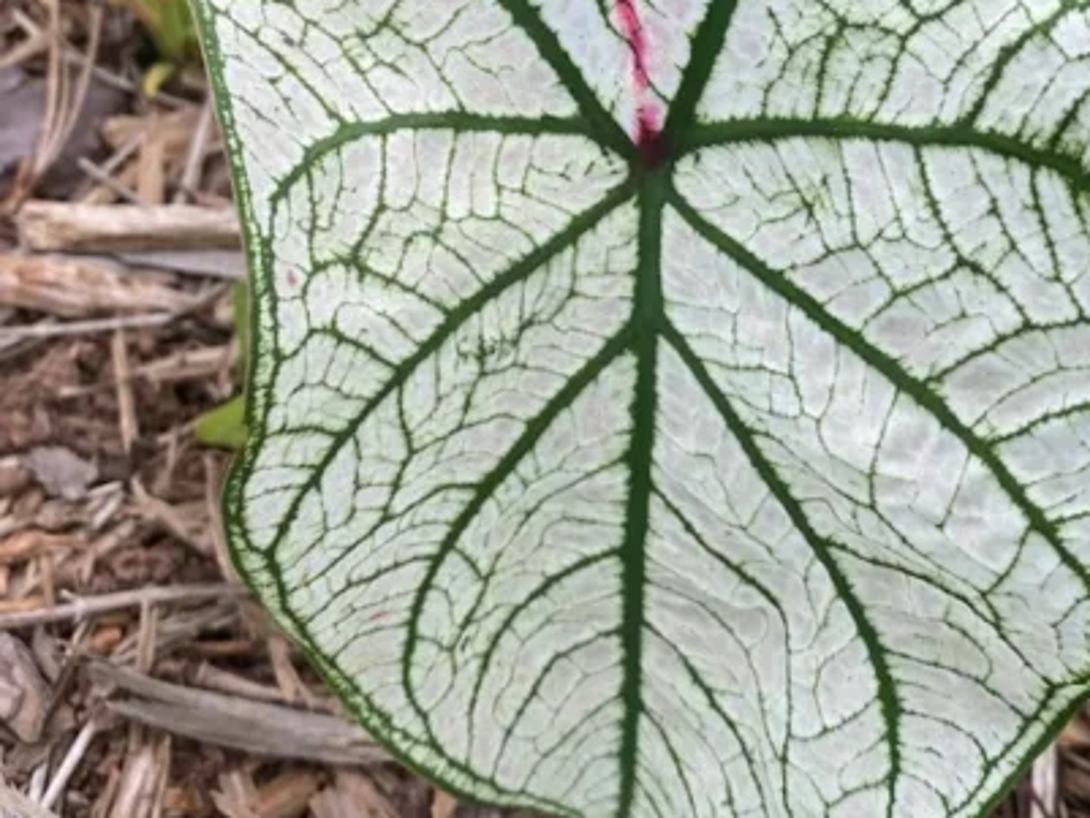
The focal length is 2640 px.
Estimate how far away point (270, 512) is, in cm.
37.3
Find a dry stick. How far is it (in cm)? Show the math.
Pixel: (123, 226)
Opposite edges: (17, 224), (240, 229)
Size in pixels = √((240 − 17)² + (229 − 224)²) = 223 px
Actual size ≈ 4.2 cm
Distance from the camera = focal length × actual size / size in pixels = 2640 × 4.2 / 223 = 49.7 cm
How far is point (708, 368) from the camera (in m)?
0.379
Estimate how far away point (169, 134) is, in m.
0.520
